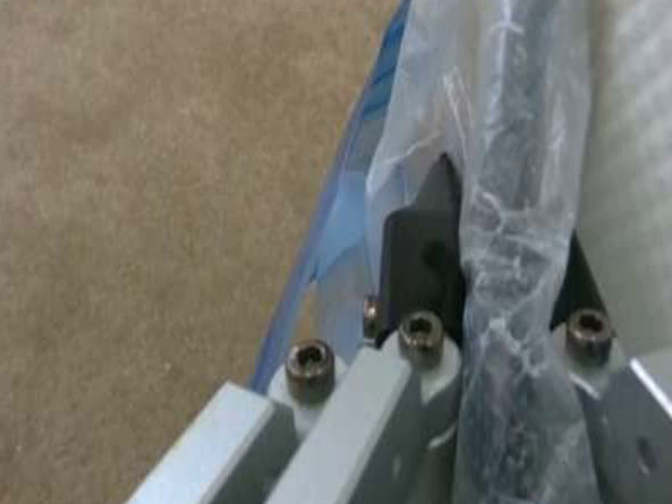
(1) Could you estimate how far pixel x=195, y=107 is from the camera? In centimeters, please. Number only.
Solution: 58.0
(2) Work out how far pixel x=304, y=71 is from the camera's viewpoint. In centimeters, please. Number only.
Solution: 62.2
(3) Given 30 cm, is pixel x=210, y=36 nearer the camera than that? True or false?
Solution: False
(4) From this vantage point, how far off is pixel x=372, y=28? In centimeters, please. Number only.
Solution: 67.0
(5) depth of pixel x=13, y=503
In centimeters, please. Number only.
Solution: 40.2
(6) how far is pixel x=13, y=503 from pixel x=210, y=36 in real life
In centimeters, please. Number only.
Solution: 38.7
